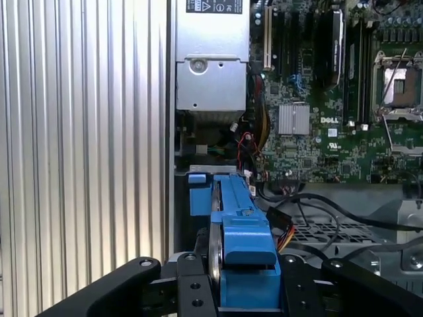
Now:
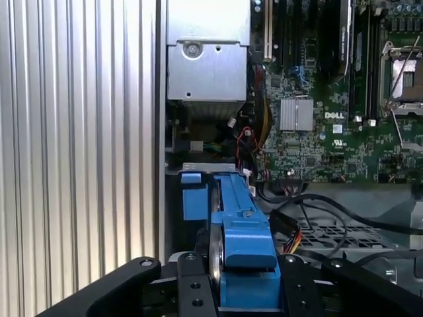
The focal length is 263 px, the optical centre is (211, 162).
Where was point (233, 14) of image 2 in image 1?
[234, 34]
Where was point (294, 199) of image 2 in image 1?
[291, 198]
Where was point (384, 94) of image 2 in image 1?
[376, 100]
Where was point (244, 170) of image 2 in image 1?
[245, 171]
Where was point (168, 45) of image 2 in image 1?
[177, 61]
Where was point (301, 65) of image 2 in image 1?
[298, 73]
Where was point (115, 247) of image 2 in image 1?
[126, 243]
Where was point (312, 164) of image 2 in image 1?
[309, 165]
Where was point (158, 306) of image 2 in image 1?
on the gripper
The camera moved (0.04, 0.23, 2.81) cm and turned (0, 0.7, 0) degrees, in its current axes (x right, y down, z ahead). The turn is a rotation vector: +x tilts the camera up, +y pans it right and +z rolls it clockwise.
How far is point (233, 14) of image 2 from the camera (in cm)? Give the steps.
Match in image 1: (234, 34)
Lens distortion: small
Without the rotation = (234, 34) rotated by (0, -0.7, 0) degrees = (231, 34)
Disparity in y = 34 − 14 = 20 px
Pixels from centre = 34 − 162 = -128 px
Depth = (focal length × move down − pixels from centre × move ahead) / disparity = (263 × 0.23 − (-128) × 2.81) / 20 = (60.49 − (-359.68)) / 20 = 420.17 / 20 = 21.0 cm
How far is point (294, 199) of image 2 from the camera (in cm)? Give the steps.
Match in image 1: (291, 198)
Lens distortion: small
Without the rotation = (291, 198) rotated by (0, -0.7, 0) degrees = (288, 198)
Disparity in x = 288 − 294 = -6 px, too small to triangulate
Estimated depth ≈ 35.4 cm
